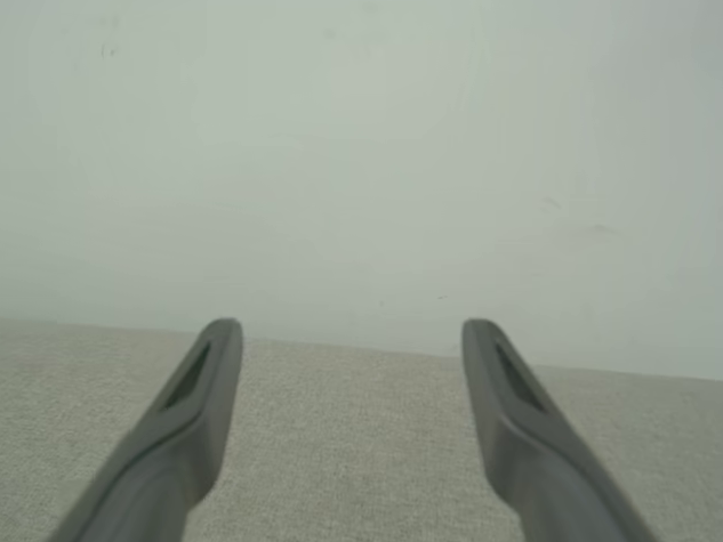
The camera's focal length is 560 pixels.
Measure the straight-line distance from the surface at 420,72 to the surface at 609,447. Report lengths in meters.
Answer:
0.410 m.
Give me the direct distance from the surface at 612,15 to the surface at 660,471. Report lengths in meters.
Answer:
0.429 m.
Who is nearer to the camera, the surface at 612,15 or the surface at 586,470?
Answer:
The surface at 586,470.
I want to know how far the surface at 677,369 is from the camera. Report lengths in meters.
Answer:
0.647 m.
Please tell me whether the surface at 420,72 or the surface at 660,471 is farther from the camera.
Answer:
The surface at 420,72.
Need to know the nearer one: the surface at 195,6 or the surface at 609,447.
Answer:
The surface at 609,447.
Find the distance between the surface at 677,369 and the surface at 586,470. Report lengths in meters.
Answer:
0.674 m.
